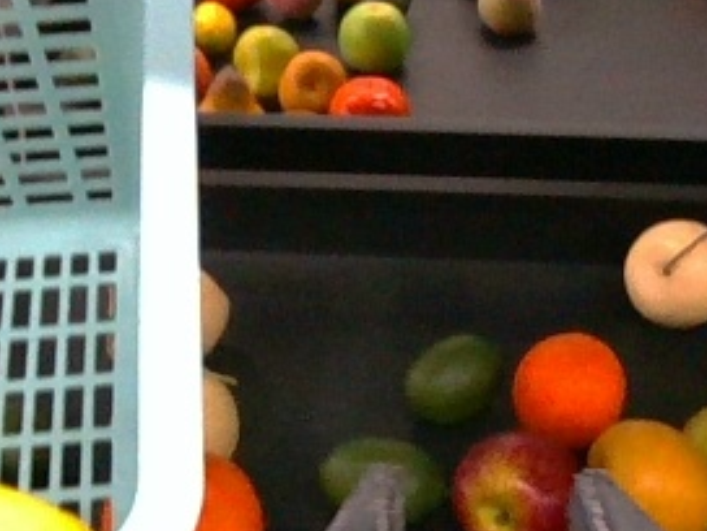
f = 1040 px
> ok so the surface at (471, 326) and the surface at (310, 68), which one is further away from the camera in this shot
surface at (310, 68)
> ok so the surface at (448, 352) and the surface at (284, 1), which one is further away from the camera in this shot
surface at (284, 1)
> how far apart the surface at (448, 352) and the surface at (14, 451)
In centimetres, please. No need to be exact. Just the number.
34
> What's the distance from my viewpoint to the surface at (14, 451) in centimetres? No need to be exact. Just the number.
49
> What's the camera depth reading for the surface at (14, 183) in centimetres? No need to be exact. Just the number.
51
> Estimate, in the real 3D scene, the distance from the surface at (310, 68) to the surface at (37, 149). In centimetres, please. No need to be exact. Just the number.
65
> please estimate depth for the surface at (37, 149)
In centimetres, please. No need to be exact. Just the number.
49
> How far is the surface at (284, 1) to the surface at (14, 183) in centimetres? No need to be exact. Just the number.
89
